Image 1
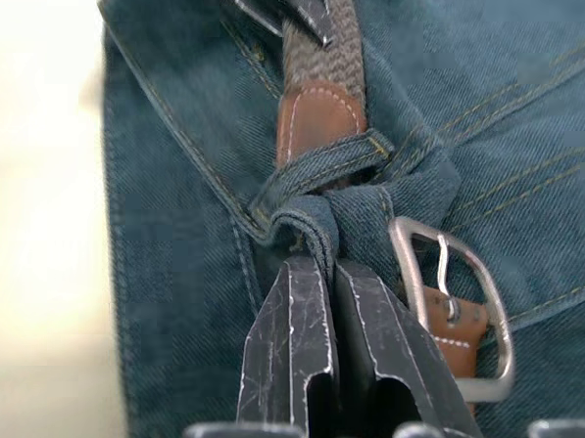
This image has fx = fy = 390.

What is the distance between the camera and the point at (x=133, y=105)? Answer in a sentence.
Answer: The point at (x=133, y=105) has a depth from the camera of 0.148 metres.
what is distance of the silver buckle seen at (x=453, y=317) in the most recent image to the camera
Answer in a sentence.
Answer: The distance from the camera to the silver buckle seen at (x=453, y=317) in the most recent image is 0.091 metres.
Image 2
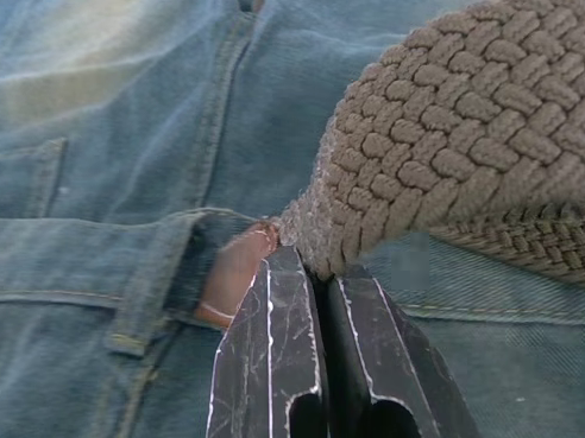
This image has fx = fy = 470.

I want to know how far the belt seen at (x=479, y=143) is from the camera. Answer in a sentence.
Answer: The range from the camera to the belt seen at (x=479, y=143) is 0.070 metres.
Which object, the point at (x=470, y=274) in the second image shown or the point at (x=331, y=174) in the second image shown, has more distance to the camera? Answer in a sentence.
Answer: Seen from the camera, of the point at (x=470, y=274) in the second image shown and the point at (x=331, y=174) in the second image shown the further one is the point at (x=470, y=274) in the second image shown.
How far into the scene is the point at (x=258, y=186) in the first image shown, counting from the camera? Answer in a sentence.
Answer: The estimated depth of the point at (x=258, y=186) in the first image shown from the camera is 0.124 metres.
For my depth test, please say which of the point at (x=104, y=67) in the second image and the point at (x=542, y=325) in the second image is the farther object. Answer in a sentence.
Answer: Of the point at (x=104, y=67) in the second image and the point at (x=542, y=325) in the second image, the one sitting further away is the point at (x=104, y=67) in the second image.
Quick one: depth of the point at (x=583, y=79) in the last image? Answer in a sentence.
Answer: The range from the camera to the point at (x=583, y=79) in the last image is 0.070 metres.
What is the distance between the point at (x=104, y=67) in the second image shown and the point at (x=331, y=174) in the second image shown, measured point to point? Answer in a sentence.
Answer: The actual distance between the point at (x=104, y=67) in the second image shown and the point at (x=331, y=174) in the second image shown is close to 0.221 metres.
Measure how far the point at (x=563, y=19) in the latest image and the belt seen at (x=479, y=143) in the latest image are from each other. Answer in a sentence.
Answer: The estimated distance from the belt seen at (x=479, y=143) in the latest image to the point at (x=563, y=19) in the latest image is 0.024 metres.
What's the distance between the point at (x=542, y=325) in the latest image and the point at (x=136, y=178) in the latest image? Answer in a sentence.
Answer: Going straight from the point at (x=542, y=325) in the latest image to the point at (x=136, y=178) in the latest image covers 0.157 metres.
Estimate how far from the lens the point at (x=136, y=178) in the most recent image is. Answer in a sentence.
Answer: The point at (x=136, y=178) in the most recent image appears at a camera distance of 0.194 metres.
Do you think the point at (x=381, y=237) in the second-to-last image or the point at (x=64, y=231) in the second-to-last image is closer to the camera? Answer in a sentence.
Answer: Of the two, the point at (x=381, y=237) in the second-to-last image and the point at (x=64, y=231) in the second-to-last image, the one nearest the camera is the point at (x=381, y=237) in the second-to-last image.
